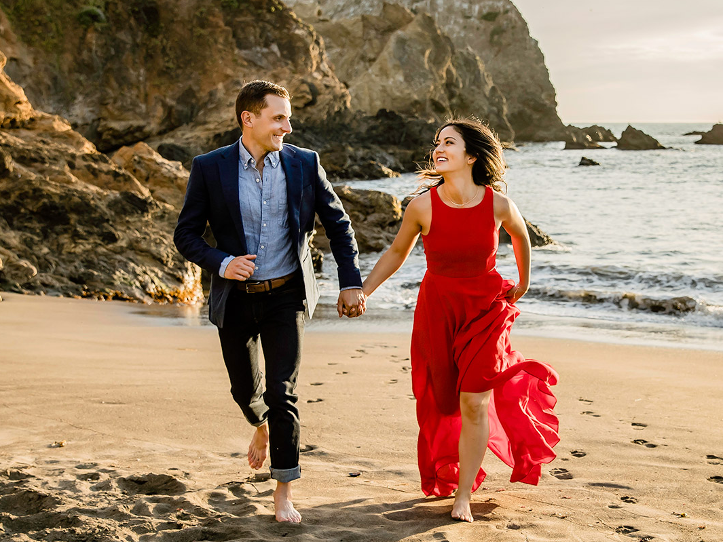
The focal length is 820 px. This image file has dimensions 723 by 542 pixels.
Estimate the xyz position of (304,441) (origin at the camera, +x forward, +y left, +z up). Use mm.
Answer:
(4768, 315, -977)

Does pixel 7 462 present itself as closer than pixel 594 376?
Yes

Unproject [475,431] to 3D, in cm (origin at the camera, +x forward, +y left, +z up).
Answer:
(363, -51, -71)

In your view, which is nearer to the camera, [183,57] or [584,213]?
[584,213]

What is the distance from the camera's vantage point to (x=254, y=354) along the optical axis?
362 centimetres

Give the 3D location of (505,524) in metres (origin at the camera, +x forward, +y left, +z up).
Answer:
(3.51, -0.63, -1.09)

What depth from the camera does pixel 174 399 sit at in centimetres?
550

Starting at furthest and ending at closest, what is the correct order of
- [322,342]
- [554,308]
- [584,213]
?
[584,213]
[554,308]
[322,342]

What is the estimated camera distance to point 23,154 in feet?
35.8

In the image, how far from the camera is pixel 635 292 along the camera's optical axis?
37.1 ft

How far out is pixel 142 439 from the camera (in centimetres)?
464

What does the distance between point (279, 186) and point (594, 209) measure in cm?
2178

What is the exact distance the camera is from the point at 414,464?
4.46 m

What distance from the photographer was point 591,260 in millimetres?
14223

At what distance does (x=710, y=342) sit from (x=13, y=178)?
8.40 m

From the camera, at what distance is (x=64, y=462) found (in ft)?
13.5

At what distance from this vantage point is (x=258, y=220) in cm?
349

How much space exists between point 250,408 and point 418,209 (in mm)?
1122

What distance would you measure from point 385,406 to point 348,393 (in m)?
0.39

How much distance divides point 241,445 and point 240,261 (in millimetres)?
1717

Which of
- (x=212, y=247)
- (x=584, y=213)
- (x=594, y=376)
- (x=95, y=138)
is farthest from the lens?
(x=95, y=138)

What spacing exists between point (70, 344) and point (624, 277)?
853 cm

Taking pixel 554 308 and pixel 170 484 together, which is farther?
pixel 554 308
